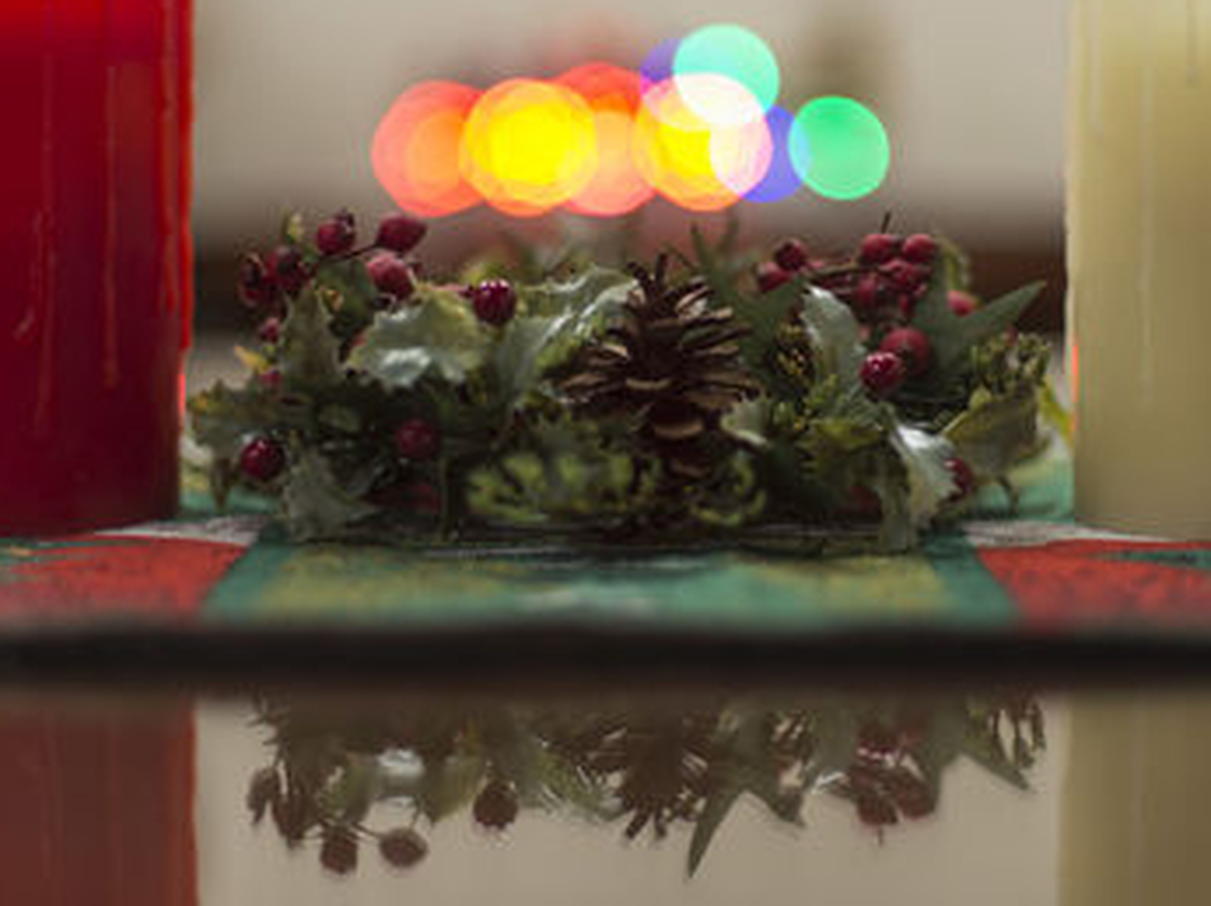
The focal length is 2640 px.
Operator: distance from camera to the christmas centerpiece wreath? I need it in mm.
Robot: 537 mm.
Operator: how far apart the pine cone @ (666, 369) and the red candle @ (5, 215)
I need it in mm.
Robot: 144 mm.
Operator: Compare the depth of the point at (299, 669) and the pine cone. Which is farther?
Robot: The pine cone.
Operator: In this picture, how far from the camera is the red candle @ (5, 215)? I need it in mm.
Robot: 557 mm.
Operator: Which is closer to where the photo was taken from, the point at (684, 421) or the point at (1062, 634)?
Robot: The point at (1062, 634).
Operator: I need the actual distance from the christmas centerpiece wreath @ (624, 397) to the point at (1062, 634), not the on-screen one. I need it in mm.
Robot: 131 mm.
